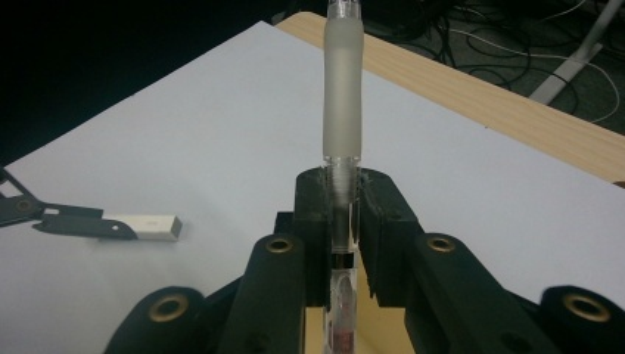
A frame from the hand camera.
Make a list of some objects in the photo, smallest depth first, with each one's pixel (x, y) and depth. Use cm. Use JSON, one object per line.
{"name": "white paper sheet", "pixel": [220, 143], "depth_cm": 37.9}
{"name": "black cable", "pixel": [525, 70], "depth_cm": 135.4}
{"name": "black cable", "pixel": [572, 39], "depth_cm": 142.9}
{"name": "black cable", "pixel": [444, 21], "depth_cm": 162.1}

